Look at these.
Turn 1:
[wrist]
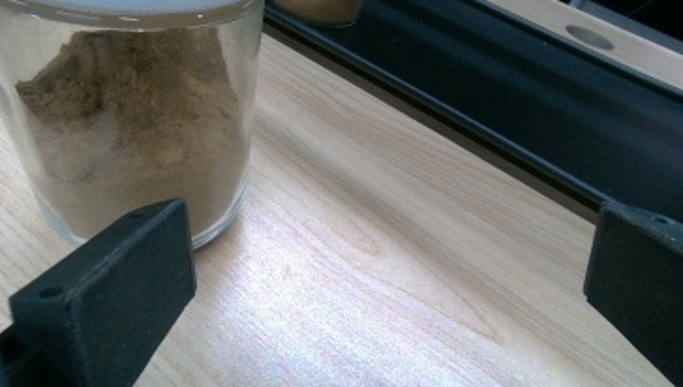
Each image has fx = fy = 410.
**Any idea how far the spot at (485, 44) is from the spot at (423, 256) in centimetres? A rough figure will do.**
21cm

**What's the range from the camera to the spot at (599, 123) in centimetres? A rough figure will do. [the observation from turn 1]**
24cm

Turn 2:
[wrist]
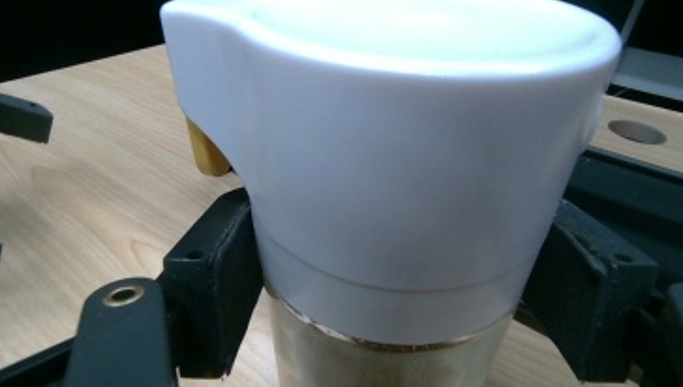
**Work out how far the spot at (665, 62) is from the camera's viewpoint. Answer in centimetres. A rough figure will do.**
153cm

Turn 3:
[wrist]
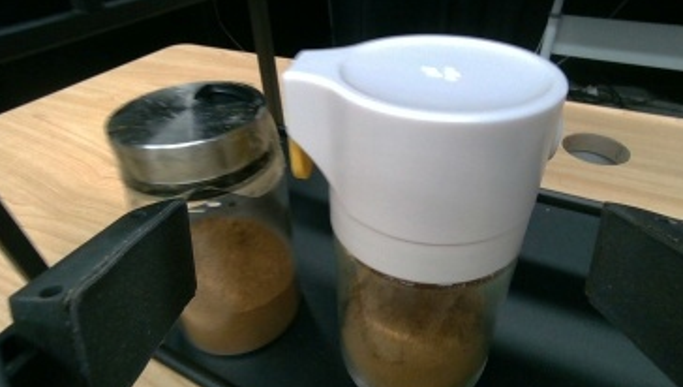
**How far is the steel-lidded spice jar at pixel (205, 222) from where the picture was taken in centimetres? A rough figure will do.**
13cm

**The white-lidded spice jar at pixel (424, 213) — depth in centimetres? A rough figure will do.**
9cm

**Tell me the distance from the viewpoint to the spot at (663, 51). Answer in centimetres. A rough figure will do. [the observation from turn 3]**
148cm

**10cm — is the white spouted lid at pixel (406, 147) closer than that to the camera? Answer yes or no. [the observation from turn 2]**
yes

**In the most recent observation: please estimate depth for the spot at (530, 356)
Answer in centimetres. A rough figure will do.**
16cm

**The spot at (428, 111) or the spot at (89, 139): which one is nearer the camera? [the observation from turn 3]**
the spot at (428, 111)

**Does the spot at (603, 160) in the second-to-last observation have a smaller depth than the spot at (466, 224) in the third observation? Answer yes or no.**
no

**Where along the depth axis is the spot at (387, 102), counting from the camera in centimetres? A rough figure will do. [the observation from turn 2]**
5cm

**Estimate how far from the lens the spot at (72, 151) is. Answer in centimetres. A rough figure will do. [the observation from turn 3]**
34cm

